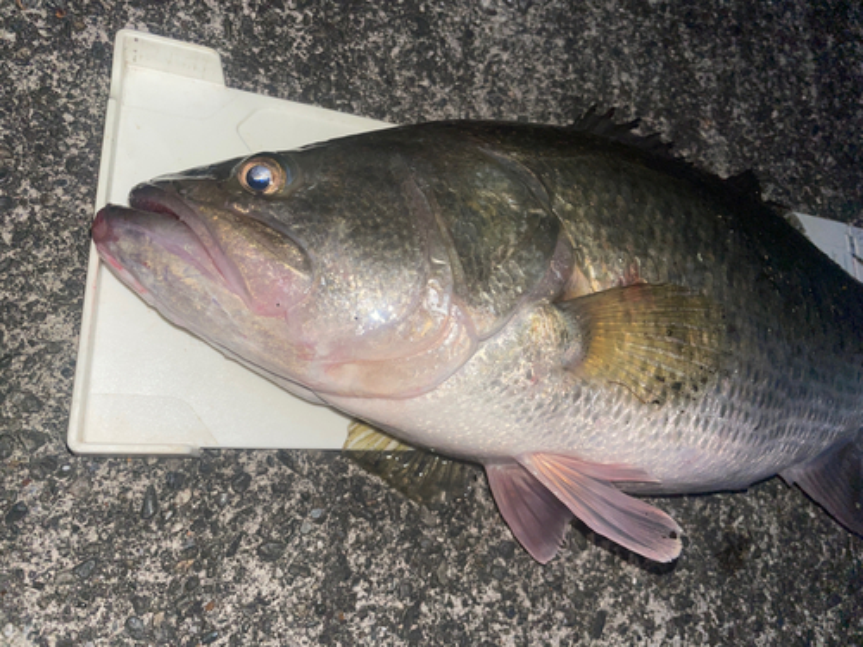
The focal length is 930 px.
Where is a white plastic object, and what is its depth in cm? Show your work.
Pixel: (130, 333)
Edges: (178, 451), (188, 47)
Apparent span = sqrt((188 - 178)**2 + (451 - 47)**2) = 404 px
Real span ~ 18.5 cm
Depth = focal length * real span / apparent span = 930 * 18.5 / 404 = 42.6 cm
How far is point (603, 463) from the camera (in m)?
0.402
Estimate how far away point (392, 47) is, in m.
0.508
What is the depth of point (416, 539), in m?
0.446
